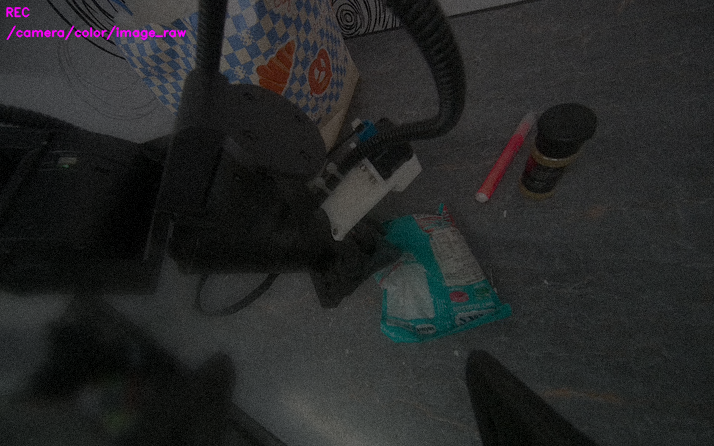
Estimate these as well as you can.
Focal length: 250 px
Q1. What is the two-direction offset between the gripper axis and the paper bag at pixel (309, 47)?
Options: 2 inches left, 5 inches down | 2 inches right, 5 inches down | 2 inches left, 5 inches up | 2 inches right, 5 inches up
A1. 2 inches left, 5 inches up

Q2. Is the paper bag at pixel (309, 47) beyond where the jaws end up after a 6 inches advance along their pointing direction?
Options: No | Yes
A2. Yes

